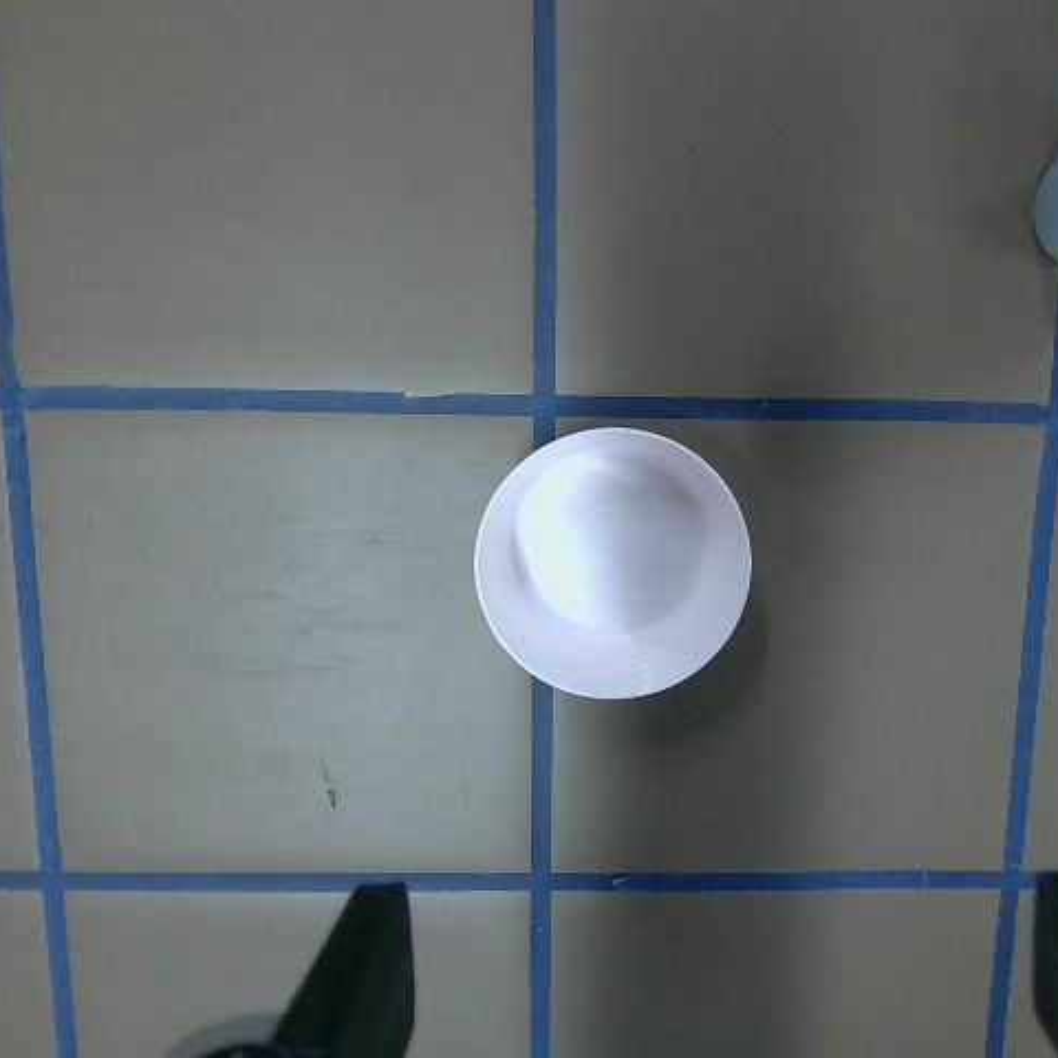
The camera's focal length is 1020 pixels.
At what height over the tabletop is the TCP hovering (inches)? 12.9 in.
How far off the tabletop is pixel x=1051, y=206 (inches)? 0.9 in.
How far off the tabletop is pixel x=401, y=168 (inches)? 0.0 in.
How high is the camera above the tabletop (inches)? 18.7 in.
